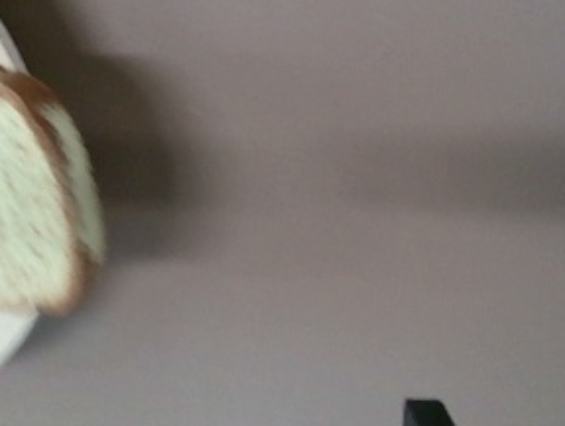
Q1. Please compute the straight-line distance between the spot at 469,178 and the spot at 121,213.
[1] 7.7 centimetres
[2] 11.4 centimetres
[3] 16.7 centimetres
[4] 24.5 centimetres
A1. 3

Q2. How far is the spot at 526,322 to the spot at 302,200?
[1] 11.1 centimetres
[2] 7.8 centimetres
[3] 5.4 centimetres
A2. 1

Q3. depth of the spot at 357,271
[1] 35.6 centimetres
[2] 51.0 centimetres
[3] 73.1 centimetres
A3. 1

